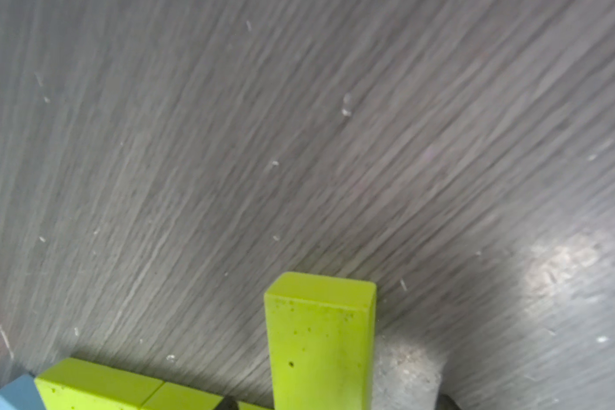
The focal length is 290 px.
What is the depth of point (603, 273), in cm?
6.9
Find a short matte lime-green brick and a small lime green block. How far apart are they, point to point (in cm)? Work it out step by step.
Short matte lime-green brick: pixel (320, 310), depth ~ 7.5 cm
Small lime green block: pixel (94, 397), depth ~ 12.5 cm
Offset across the image ~ 11.1 cm
Depth offset = 12.5 - 7.5 = 5.0 cm
Distance = sqrt(offset across the image**2 + depth offset**2) = sqrt(11.1**2 + 5.0**2) = 12.2 cm
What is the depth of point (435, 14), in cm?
6.2
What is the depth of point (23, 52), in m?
0.094
